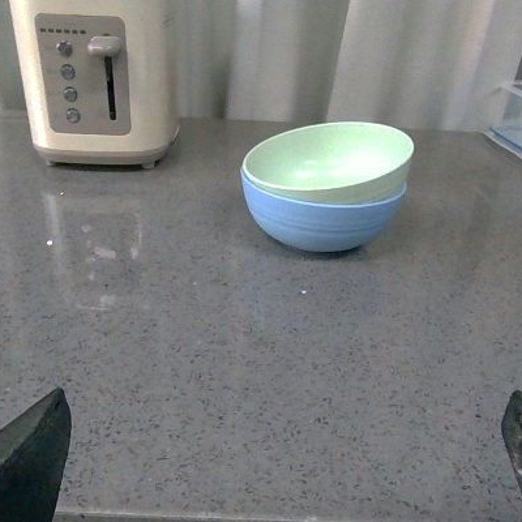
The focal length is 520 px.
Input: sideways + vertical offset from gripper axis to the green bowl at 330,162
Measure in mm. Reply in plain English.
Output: Shift 81 mm to the right and 60 mm down.
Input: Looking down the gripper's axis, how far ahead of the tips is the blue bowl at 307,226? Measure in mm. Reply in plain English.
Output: Close to 289 mm.
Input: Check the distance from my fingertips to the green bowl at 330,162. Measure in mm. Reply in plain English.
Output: 410 mm away.
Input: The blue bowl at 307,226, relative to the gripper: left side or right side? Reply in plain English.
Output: My answer: right.
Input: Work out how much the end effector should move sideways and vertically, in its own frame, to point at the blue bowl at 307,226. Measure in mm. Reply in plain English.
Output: The sideways and vertical offset from the gripper's axis to the blue bowl at 307,226 is 47 mm to the right and 78 mm down.
